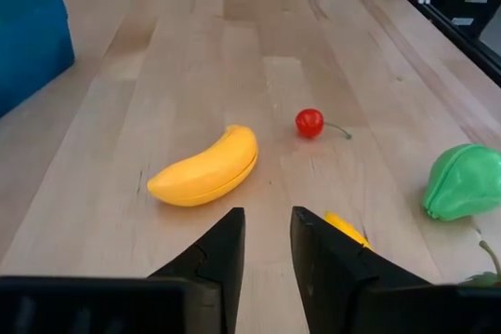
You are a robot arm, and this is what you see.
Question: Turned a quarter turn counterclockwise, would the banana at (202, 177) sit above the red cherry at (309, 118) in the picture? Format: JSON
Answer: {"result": "no"}

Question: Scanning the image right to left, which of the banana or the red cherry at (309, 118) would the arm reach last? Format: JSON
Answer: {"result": "the banana"}

